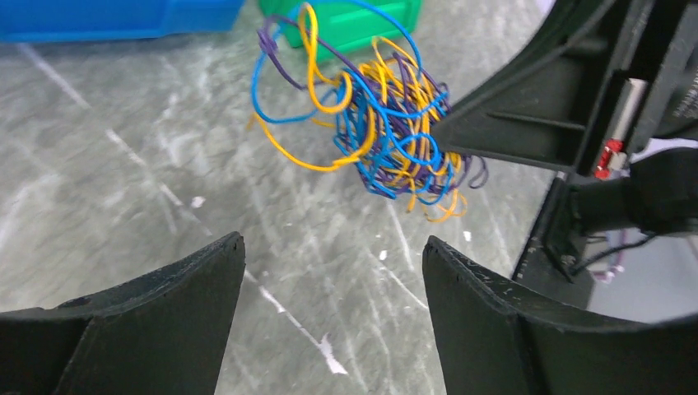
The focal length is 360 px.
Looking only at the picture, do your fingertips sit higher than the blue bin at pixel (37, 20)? no
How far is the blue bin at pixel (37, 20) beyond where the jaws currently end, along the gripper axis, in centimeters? 8.0 centimetres
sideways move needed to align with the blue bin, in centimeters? 13.4 centimetres left
